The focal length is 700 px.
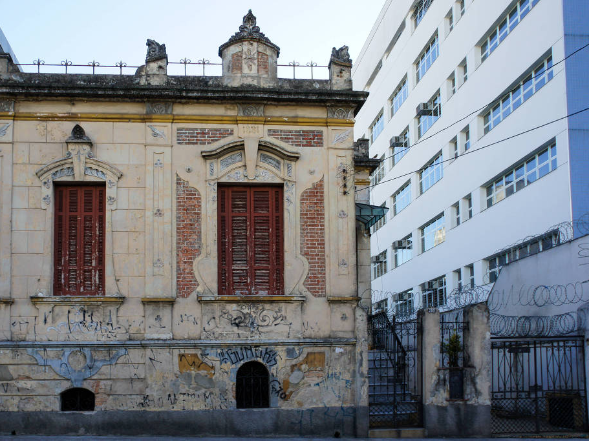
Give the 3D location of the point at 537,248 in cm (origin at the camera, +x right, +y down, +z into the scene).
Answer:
(812, 95, 2353)

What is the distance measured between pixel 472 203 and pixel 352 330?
16.3m

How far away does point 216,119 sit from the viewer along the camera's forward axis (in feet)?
47.4

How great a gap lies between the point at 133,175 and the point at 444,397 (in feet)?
24.9

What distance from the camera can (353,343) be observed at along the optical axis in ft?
45.7

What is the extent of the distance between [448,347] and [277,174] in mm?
5102

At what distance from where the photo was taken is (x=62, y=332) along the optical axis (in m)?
13.5

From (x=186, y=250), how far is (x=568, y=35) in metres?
14.6

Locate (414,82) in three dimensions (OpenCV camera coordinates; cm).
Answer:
(641, -734, 3742)

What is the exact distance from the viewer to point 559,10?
21886 mm

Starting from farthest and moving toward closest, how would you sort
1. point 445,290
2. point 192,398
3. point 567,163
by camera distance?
point 445,290 > point 567,163 > point 192,398

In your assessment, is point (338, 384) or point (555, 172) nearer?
point (338, 384)

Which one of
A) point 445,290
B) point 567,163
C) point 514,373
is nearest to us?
point 514,373

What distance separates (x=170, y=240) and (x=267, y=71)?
414cm

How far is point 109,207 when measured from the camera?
13926 millimetres

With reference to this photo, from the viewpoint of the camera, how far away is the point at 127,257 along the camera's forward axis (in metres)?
13.9

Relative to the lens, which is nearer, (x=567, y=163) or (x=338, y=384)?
(x=338, y=384)

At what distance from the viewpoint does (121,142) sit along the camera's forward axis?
1419 centimetres

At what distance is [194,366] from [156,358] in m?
0.75

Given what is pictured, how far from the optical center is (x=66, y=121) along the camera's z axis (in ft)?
46.5

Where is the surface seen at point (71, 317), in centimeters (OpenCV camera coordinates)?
(-434, 189, 1354)

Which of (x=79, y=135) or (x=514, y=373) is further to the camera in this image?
(x=514, y=373)

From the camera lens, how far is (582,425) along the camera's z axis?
14.2 m
